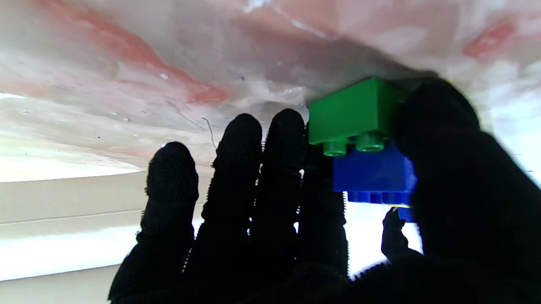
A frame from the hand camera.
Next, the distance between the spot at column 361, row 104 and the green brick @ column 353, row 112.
0.4 cm.
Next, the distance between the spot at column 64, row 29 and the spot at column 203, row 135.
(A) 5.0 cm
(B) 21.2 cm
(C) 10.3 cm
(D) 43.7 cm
C
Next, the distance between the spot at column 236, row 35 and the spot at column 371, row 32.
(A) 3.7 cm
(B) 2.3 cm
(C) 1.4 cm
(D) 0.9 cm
A
